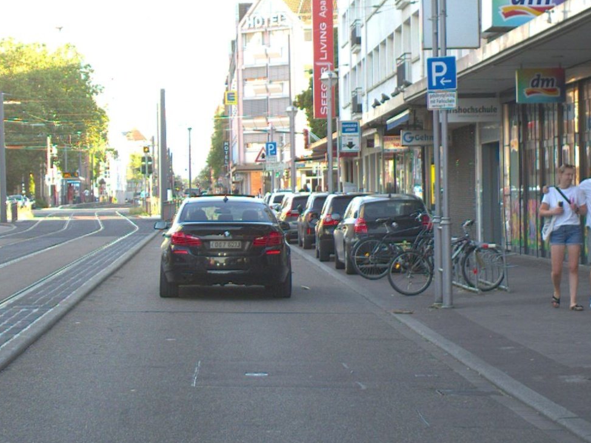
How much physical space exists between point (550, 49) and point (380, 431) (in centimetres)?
1878

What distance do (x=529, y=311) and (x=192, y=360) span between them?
731cm

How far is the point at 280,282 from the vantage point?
29107 millimetres

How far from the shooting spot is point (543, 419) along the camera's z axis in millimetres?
14340

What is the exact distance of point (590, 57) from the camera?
33.4m

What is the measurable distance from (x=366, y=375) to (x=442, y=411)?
276cm

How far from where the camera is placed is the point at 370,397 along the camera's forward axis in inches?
615

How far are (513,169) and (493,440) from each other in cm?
3570

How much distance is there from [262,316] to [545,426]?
12.0 meters

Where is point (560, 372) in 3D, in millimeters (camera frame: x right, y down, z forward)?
(2221, 1257, 17525)

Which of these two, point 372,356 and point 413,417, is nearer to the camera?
point 413,417

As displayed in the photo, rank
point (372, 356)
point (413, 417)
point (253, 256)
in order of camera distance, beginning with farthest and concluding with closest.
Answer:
point (253, 256), point (372, 356), point (413, 417)

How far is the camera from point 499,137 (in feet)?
160

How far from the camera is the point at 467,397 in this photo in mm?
15816

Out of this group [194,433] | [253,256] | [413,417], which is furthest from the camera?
[253,256]

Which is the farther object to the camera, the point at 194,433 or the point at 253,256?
the point at 253,256

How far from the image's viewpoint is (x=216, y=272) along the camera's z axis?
1120 inches

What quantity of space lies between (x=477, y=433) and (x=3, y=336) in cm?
806

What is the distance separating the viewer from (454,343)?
21.1 meters

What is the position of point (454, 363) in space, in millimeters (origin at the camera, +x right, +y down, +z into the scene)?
(1449, 1287, 18961)

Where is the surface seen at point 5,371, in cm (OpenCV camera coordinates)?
(-232, 120, 1656)

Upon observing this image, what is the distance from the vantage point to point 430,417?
559 inches
